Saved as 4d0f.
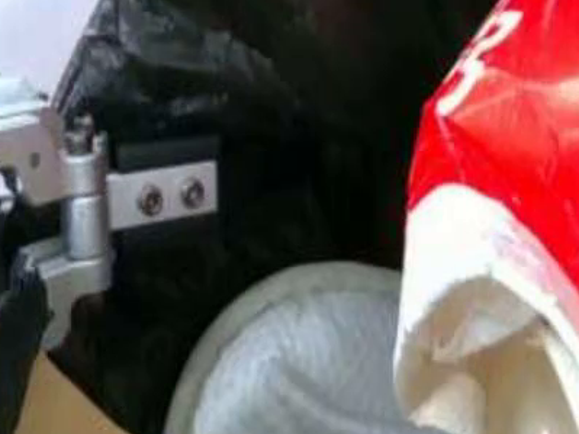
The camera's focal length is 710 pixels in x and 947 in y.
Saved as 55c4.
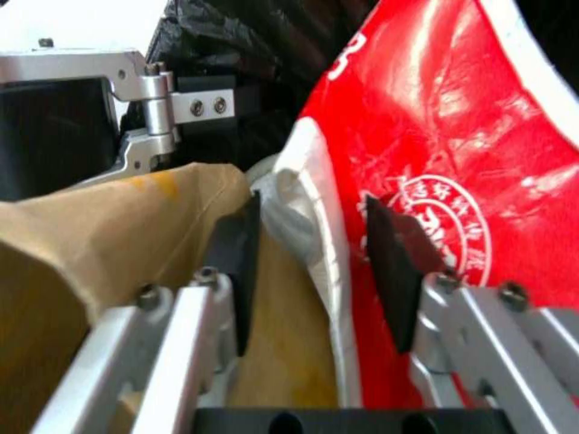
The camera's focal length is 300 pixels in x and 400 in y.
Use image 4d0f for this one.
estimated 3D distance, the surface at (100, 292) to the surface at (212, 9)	5.9 cm
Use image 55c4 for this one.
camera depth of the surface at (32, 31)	46.3 cm
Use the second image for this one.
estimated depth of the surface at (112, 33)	49.2 cm
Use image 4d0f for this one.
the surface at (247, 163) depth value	18.4 cm
